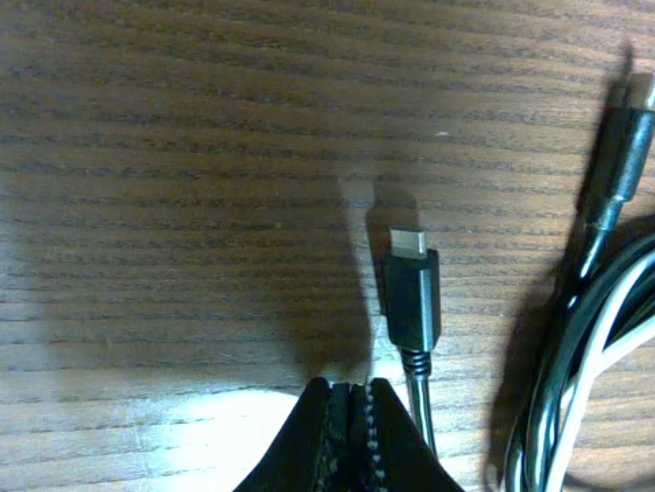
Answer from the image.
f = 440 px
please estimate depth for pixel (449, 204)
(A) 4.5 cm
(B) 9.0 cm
(B)
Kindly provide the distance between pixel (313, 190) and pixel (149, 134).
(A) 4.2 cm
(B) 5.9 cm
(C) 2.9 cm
(C)
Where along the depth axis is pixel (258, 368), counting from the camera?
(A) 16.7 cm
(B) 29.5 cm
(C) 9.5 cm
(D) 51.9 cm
(C)
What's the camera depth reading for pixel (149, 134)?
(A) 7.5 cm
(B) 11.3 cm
(A)
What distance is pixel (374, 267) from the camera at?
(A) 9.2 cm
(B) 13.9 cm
(A)
